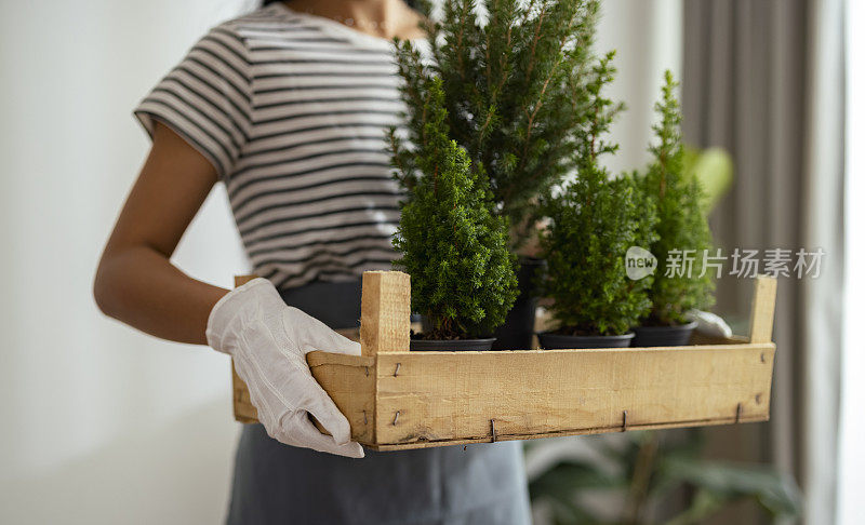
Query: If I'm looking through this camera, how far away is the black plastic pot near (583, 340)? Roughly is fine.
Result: 114 cm or so.
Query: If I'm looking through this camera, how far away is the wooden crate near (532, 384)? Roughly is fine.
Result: 106 cm or so.
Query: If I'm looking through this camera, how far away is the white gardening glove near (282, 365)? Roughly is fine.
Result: 105 cm or so.
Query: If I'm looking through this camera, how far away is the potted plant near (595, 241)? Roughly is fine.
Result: 114 cm or so.
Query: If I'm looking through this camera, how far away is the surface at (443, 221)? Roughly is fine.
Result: 106 cm or so.
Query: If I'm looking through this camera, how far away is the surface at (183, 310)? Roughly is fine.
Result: 115 cm or so.
